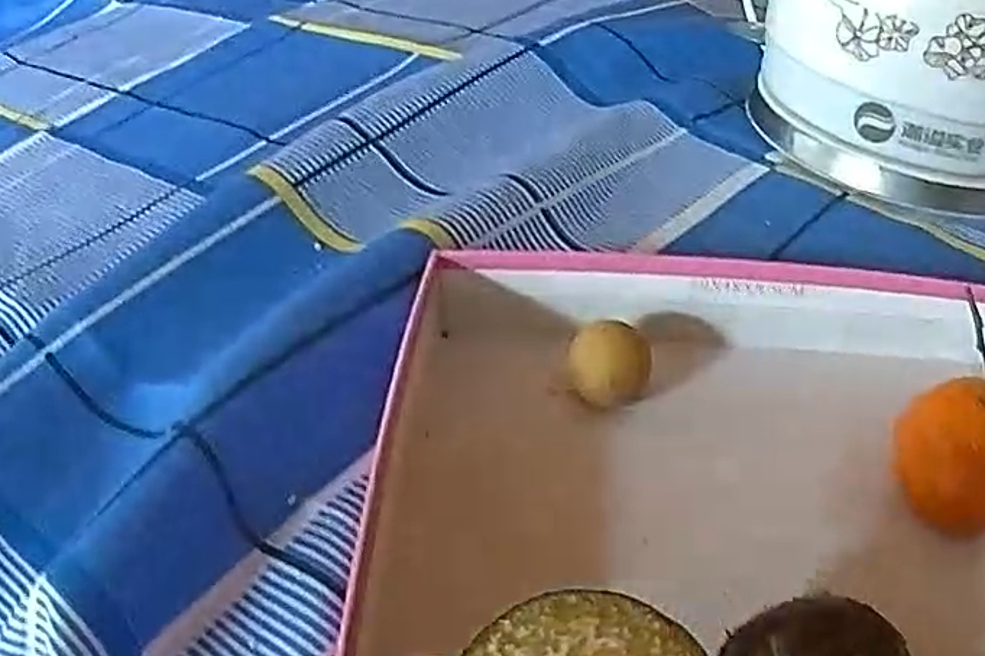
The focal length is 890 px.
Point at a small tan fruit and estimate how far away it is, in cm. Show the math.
Position in the image: (603, 354)
Edges: (609, 320), (609, 408)
Span in the image = 408 - 320 = 88 px
True span ~ 2.4 cm
Depth = focal length * true span / span in the image = 890 * 2.4 / 88 = 24.3 cm
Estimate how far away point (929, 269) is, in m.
0.315
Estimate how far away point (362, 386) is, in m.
0.238
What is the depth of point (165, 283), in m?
0.271
